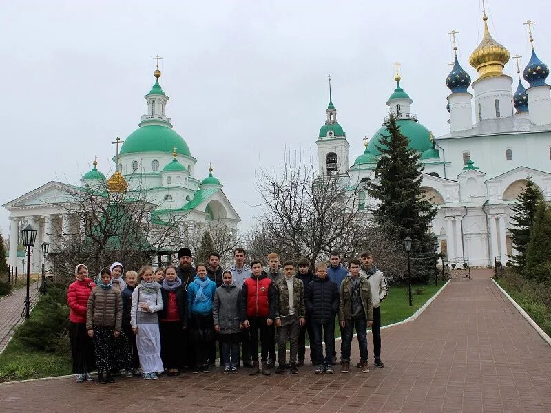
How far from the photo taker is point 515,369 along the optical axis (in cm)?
821

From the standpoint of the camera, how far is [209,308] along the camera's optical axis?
854 cm

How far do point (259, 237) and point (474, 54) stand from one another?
157 feet

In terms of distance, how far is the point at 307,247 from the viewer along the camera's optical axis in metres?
17.8

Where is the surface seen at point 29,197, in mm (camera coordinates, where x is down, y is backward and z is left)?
(-841, -50219, 23988)

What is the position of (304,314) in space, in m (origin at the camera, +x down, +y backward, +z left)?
(1.79, -8.46, -0.47)

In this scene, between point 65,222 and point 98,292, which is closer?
point 98,292

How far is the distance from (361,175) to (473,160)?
1273cm

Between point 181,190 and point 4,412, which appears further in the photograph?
point 181,190

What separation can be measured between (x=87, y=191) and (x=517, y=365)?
40.0ft

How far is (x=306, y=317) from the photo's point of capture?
8.73 m

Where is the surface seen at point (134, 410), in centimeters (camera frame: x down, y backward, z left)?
(250, -629, 172)

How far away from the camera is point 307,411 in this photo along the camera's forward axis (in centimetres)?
610

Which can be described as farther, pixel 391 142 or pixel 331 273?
pixel 391 142

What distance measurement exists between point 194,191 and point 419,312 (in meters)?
42.6

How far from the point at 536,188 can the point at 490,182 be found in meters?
12.7

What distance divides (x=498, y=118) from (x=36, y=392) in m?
60.1

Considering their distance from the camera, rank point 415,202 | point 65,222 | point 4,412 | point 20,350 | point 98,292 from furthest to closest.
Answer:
1. point 65,222
2. point 415,202
3. point 20,350
4. point 98,292
5. point 4,412

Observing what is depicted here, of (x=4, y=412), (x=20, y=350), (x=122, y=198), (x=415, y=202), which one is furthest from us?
(x=415, y=202)

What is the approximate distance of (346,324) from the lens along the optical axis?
8438mm

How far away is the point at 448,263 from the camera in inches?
1977

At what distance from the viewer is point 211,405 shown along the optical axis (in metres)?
6.45

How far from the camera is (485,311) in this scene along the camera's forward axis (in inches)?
655
